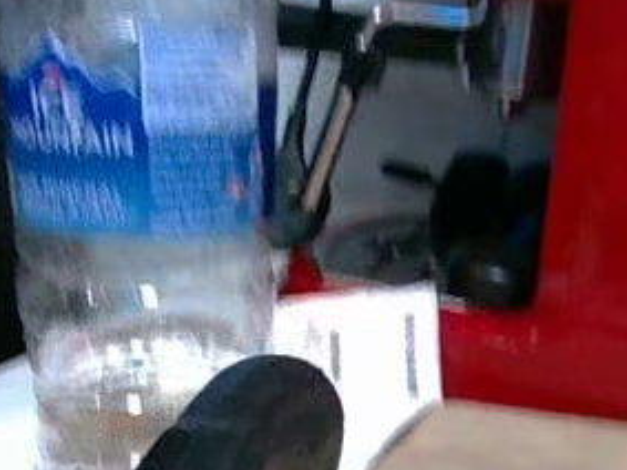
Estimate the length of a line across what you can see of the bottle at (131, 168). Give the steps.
Physical size: about 5.8 cm
Endpoints: (12, 179), (270, 157)
Size in pixels = sqrt((270 - 12)^2 + (179 - 157)^2) = 259 px
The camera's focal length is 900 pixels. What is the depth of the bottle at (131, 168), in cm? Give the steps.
Distance = focal length * physical size / size in pixels = 900 * 5.8 / 259 = 20.2 cm
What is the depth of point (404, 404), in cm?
35.1
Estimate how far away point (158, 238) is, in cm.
20.2
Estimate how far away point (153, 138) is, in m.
0.193
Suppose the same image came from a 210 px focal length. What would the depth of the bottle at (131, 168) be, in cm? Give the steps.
Distance = focal length * physical size / size in pixels = 210 * 5.8 / 259 = 4.7 cm
